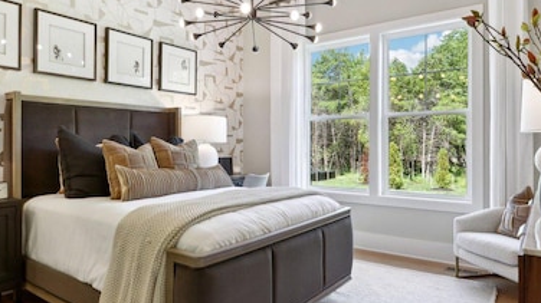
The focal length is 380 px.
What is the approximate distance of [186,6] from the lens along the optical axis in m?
4.38

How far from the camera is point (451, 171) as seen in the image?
156 inches

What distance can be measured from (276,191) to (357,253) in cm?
187

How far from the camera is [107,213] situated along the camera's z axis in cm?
206

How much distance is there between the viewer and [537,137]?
11.4 feet

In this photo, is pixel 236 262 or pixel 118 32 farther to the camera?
pixel 118 32

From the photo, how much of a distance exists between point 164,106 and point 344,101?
81.4 inches

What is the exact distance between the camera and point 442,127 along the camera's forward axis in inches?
157

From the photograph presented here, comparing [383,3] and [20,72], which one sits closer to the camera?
[20,72]

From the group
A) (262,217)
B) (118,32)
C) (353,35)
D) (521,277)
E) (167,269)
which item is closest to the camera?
(521,277)

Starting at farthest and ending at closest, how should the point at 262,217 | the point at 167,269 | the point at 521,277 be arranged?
the point at 262,217
the point at 167,269
the point at 521,277

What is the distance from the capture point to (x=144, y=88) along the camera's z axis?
387cm

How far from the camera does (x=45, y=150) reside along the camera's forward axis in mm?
2885

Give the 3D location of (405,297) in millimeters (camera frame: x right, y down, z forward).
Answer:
(981, 1084, 2893)

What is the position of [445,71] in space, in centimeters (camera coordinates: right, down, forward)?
(174, -81, 398)

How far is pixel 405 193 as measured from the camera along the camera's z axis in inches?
164

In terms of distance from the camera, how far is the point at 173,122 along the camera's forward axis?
3951 mm

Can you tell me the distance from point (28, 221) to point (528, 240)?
9.16 feet

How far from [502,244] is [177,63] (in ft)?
11.3

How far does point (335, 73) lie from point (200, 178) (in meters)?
2.44

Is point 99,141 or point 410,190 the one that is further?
point 410,190

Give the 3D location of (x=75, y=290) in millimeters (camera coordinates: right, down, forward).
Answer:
(-1143, 815, 2146)

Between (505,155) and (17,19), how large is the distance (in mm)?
4206
